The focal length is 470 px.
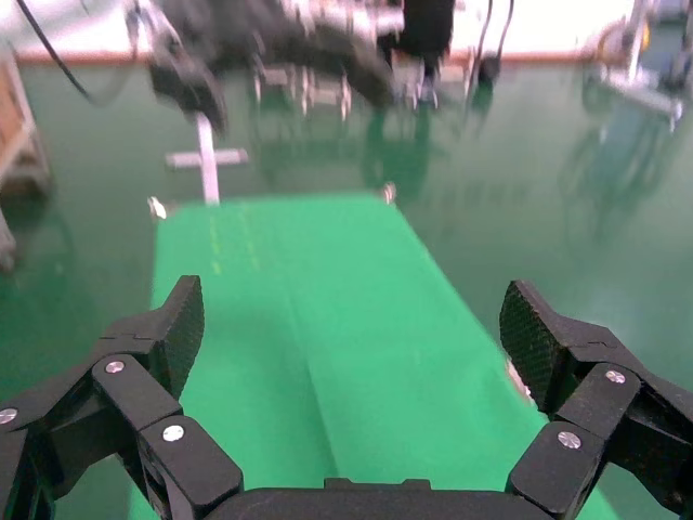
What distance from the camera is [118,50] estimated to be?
3.950 m

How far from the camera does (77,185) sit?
2372 millimetres

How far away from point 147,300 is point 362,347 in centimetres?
118.3

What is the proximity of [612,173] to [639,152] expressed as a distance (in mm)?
469

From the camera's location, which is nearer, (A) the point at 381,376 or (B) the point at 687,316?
(A) the point at 381,376

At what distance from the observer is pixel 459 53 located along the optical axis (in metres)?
4.354

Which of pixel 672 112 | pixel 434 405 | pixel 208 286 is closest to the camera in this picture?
pixel 434 405

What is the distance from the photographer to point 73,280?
1776 mm

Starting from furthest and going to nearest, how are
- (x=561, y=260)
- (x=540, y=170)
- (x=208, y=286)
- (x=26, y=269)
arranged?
(x=540, y=170), (x=561, y=260), (x=26, y=269), (x=208, y=286)

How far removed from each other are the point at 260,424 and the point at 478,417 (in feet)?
1.055

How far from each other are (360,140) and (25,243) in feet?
7.132

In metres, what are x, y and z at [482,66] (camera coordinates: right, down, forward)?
(1.212, -1.736, 4.299)

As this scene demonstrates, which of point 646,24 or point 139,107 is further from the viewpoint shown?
point 646,24

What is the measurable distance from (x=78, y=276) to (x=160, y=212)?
0.927 m

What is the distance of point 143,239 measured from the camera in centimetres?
202.0

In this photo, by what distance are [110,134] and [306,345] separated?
8.867ft

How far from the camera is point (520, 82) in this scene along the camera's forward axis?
4.500 meters

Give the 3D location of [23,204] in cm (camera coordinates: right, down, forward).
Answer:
(-155.4, -26.8, 218.5)

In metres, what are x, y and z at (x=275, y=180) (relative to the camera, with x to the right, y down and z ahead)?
(-0.428, -0.475, 2.810)

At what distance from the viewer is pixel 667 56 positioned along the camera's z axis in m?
4.435

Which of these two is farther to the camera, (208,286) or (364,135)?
(364,135)

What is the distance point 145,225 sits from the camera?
6.900ft

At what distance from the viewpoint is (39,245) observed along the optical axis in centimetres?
193.9
